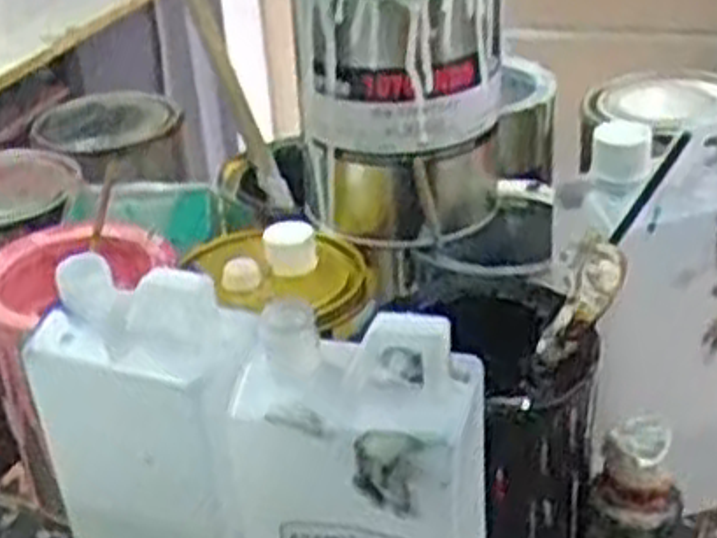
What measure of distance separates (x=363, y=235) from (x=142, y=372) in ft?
0.643

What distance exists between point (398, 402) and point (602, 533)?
160mm

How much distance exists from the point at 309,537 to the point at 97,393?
4.32 inches

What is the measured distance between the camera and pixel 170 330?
0.498 m

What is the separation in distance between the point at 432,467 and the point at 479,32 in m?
0.243

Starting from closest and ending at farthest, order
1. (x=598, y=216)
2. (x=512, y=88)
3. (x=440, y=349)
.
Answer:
(x=440, y=349)
(x=598, y=216)
(x=512, y=88)

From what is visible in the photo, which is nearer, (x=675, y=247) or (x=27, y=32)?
(x=675, y=247)

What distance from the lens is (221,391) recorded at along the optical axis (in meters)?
0.475

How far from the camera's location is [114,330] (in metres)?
0.504

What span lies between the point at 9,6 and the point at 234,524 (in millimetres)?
1438

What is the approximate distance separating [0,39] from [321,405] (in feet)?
4.659

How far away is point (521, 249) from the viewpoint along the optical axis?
2.333ft

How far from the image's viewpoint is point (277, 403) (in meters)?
0.457

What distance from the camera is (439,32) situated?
58.2 cm

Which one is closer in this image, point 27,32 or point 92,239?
point 92,239

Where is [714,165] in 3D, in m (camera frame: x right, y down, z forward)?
(0.171, -0.049, 0.578)

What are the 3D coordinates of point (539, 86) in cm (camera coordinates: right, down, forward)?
(12.6, -12.7, 83.9)

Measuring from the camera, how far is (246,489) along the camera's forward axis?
0.489m

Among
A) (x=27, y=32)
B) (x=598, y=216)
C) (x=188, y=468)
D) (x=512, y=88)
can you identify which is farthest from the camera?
(x=27, y=32)

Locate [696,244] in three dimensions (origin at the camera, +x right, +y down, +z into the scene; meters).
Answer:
(0.156, -0.011, 0.552)

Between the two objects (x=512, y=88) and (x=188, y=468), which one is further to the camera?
(x=512, y=88)

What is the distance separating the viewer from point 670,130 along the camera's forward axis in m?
0.734

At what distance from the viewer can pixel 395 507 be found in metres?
0.463
